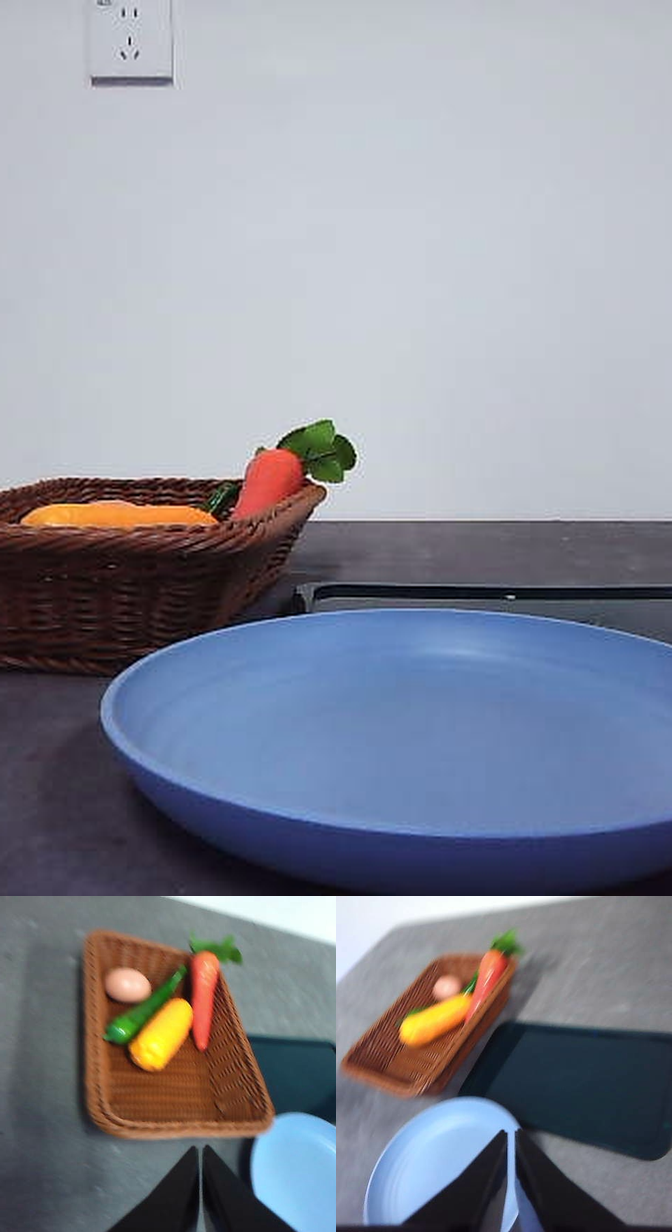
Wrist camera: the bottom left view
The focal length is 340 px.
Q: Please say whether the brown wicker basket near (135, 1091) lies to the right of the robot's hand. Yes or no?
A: No
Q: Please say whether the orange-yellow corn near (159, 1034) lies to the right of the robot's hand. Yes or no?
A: No
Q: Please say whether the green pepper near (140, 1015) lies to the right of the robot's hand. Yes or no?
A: No
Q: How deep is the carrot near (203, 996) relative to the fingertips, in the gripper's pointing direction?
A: Approx. 36.6 centimeters
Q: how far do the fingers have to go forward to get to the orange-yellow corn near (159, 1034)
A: Approx. 26.6 centimeters
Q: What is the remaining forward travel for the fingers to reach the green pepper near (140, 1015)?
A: Approx. 30.1 centimeters
